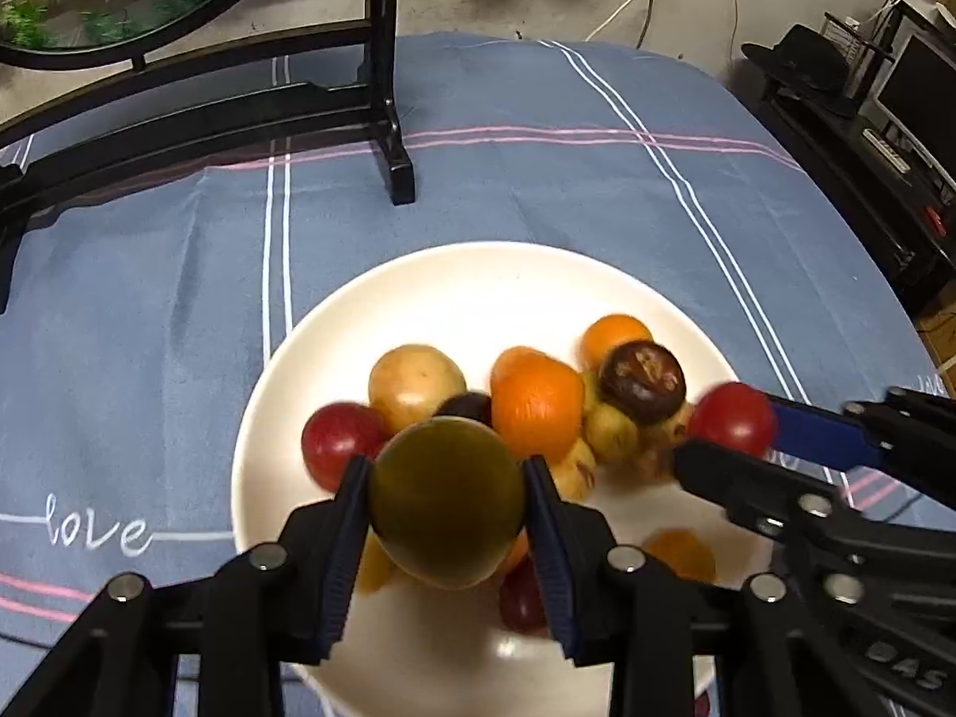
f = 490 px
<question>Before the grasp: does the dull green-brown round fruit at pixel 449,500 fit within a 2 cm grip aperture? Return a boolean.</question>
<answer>False</answer>
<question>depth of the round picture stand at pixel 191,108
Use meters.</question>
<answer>0.289</answer>
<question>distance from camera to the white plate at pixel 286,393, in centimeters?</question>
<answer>21.3</answer>
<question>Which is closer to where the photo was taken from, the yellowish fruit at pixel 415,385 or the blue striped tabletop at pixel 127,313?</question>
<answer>yellowish fruit</answer>
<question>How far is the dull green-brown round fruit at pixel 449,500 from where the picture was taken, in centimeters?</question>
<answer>9.7</answer>
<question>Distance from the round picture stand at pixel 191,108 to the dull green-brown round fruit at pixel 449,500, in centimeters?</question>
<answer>33.4</answer>
